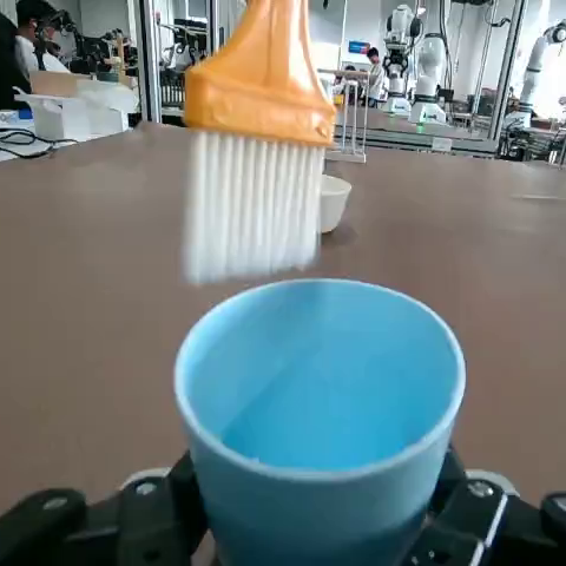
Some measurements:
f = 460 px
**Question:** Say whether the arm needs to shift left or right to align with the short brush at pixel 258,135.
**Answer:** Left

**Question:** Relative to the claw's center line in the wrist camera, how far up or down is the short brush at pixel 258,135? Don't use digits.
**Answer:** Four inches up

